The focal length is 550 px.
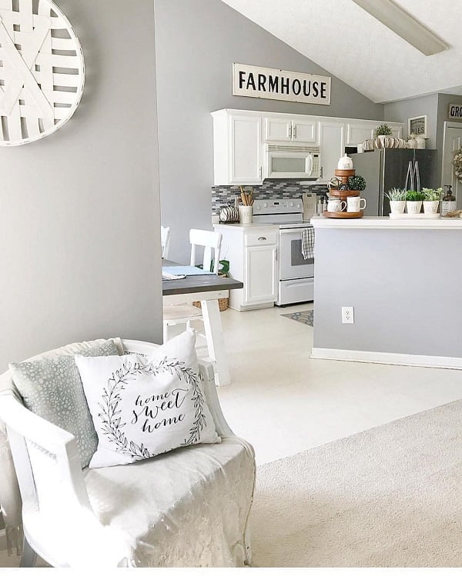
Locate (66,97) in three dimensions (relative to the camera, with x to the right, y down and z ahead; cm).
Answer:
(-58, -67, 191)

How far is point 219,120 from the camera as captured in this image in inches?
227

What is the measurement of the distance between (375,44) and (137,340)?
15.7 feet

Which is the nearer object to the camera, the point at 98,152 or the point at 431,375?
the point at 98,152

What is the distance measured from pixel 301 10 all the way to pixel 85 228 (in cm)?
440

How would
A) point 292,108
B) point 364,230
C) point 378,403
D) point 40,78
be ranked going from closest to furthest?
point 40,78
point 378,403
point 364,230
point 292,108

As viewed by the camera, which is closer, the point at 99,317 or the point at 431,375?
the point at 99,317

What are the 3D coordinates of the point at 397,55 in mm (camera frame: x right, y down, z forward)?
(1766, -2463, 5781)

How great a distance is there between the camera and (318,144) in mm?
6219

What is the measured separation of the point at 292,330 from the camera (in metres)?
4.96

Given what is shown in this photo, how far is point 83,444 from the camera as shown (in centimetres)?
166

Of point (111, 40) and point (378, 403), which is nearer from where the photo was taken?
point (111, 40)

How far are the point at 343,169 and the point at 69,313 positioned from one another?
2504 mm

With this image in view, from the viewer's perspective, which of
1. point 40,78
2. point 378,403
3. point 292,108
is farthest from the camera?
point 292,108

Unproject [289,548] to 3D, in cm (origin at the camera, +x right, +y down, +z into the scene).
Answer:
(21, 95, 198)

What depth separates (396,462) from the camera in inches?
102

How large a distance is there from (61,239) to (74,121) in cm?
43

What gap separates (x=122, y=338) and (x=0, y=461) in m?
0.67

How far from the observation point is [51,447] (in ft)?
4.43

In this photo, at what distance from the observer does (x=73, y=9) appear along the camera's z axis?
1.91 m

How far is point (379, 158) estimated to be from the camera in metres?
5.79

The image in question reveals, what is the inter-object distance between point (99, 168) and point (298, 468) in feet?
5.20

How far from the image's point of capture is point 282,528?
209 centimetres
